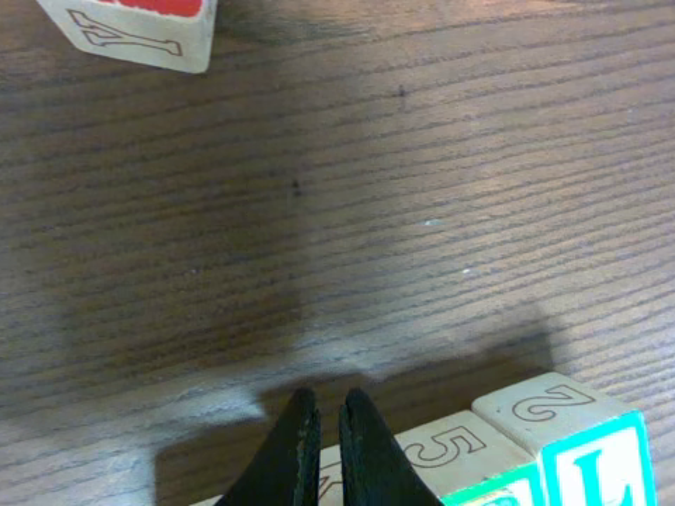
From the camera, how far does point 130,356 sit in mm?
111

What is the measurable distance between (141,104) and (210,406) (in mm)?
77

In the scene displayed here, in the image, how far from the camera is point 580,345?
0.14 m

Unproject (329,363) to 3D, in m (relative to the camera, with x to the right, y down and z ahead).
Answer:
(-0.002, 0.030, 0.123)

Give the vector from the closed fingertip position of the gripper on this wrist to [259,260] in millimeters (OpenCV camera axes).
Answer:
(-17, -32, 22)

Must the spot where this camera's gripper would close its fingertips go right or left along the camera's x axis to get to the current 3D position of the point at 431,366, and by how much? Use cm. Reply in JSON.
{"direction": "right", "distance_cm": 3.0}

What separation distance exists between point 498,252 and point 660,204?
0.198ft

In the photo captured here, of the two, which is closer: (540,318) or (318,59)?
(318,59)

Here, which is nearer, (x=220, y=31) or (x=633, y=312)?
(x=220, y=31)

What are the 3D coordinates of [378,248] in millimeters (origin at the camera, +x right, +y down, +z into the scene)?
(11, -1, 125)

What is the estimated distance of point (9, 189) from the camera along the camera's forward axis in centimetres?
10.2

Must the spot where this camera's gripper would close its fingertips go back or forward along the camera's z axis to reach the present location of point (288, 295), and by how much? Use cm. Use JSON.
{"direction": "forward", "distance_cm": 2.4}

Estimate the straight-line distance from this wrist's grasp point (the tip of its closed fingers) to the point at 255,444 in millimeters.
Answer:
35

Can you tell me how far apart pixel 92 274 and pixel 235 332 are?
1.46 inches

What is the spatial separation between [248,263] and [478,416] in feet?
0.25

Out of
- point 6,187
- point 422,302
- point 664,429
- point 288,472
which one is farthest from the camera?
point 664,429

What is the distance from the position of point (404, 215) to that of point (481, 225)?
0.079 feet

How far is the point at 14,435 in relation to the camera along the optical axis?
10.5 cm

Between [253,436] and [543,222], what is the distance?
10.3 centimetres

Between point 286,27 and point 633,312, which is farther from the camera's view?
point 633,312

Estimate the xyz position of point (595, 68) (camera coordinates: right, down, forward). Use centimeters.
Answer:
(7.8, -5.6, 13.9)

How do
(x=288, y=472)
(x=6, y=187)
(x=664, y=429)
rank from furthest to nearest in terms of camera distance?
1. (x=664, y=429)
2. (x=6, y=187)
3. (x=288, y=472)

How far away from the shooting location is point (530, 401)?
12.6 cm

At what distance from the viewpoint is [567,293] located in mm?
141

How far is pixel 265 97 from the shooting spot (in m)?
0.12

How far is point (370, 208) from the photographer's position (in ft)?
0.41

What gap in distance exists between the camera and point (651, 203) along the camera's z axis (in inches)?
5.79
